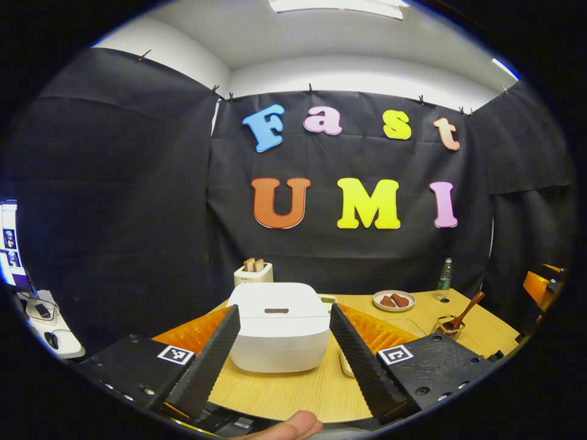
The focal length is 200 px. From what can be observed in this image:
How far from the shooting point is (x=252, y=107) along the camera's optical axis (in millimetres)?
1028

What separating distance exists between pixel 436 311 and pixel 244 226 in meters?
1.030

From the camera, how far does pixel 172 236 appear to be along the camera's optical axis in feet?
2.636

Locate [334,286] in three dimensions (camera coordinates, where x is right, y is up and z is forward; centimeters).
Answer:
(21.7, -39.5, 95.3)

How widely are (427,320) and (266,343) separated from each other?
2.006 ft

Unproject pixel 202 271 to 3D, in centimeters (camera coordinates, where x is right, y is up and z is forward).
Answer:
(-49.9, -32.1, 95.3)

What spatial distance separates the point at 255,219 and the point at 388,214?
0.701 m

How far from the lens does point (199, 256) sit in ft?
3.106

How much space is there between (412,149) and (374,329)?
116.6 cm

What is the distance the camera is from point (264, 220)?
100.7cm

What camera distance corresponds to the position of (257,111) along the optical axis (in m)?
1.023

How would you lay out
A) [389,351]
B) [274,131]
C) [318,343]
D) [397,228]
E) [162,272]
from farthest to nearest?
[274,131]
[397,228]
[162,272]
[318,343]
[389,351]

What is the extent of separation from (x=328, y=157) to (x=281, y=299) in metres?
0.862

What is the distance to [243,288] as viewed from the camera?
18.61 inches

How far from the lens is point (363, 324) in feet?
0.338

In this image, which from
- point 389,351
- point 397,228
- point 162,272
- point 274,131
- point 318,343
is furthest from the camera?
point 274,131

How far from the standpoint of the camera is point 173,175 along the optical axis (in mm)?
799

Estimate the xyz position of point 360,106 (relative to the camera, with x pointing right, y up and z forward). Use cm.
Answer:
(40.8, 79.2, 94.7)

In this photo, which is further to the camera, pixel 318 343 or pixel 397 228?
pixel 397 228

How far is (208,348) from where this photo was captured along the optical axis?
0.241ft

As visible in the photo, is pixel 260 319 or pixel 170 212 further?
pixel 170 212

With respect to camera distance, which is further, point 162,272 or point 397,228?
point 397,228

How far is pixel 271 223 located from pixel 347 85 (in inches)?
45.18
